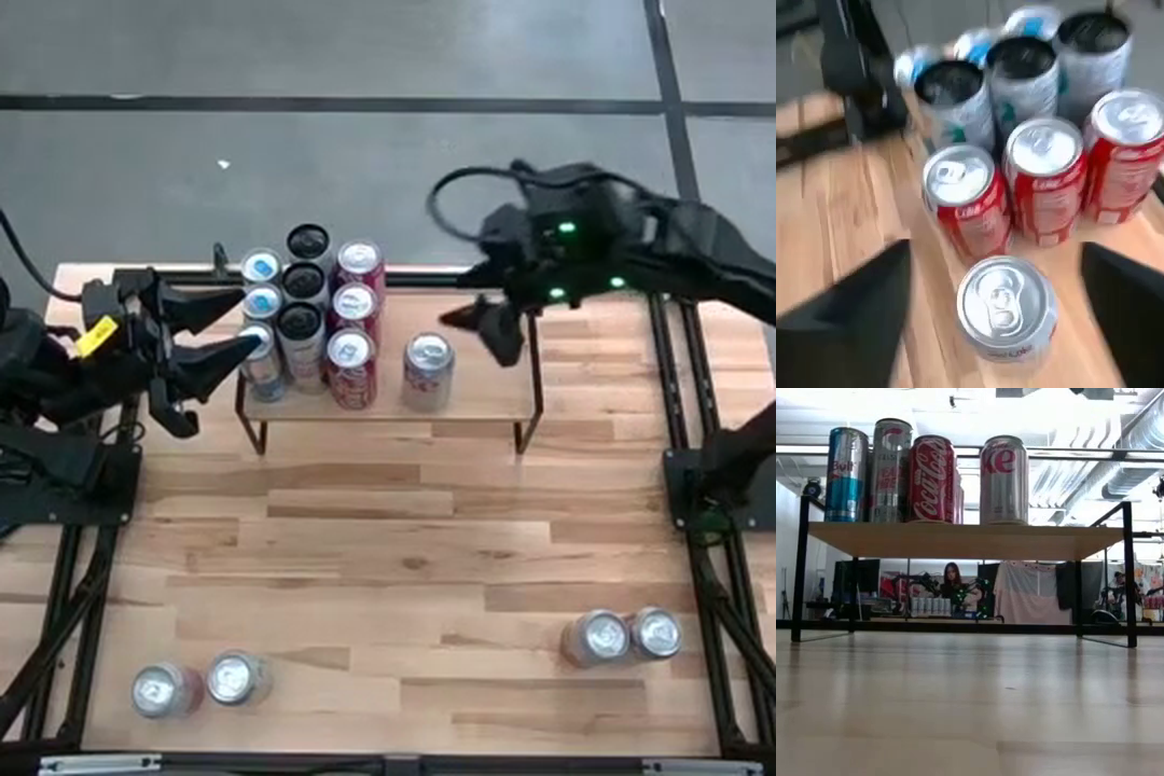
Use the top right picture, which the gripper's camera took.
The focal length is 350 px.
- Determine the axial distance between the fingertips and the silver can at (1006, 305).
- Measured along the approach axis, the fingertips are short of the silver can at (1006, 305) by 0.078 meters.
